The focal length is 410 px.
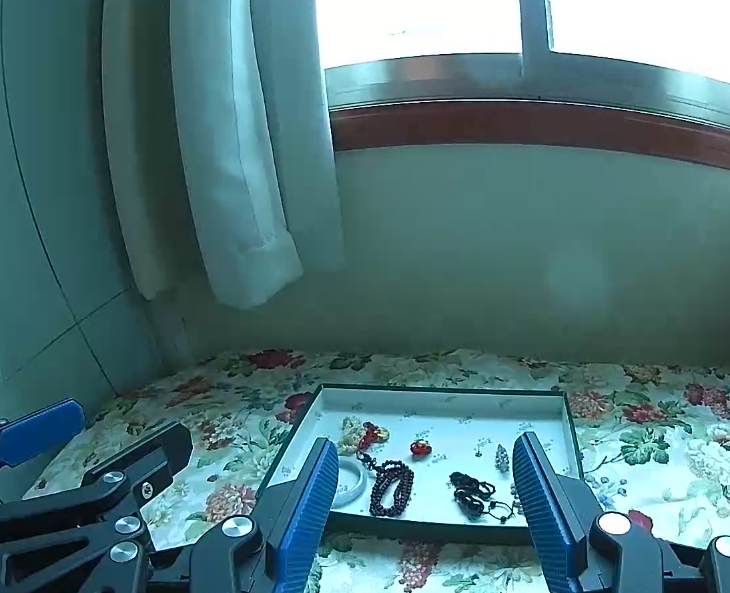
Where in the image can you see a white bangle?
(353, 479)

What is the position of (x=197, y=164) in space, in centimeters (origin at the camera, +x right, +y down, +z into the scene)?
(-22.9, -18.0, 50.0)

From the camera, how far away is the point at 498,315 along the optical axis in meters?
0.684

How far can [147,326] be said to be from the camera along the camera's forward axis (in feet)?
2.832

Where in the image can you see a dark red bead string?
(392, 489)

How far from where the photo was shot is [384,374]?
64.6cm

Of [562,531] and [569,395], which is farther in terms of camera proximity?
[569,395]

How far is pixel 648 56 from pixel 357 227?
642mm

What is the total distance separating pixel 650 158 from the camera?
51.0 centimetres

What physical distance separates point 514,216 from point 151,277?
2.126ft

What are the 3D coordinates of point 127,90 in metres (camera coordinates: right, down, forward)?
(-0.424, -0.366, 0.559)

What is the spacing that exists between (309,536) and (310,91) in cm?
58.5

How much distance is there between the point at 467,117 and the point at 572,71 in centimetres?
23.7

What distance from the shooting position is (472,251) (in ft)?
2.161

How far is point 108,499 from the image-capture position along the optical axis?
8.5cm

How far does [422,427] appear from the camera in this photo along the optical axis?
1.610 ft

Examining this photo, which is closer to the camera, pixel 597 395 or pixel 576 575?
pixel 576 575

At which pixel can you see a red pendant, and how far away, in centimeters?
(420, 447), 44.4 centimeters

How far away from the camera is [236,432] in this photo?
0.532m

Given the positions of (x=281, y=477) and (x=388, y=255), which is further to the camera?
(x=388, y=255)
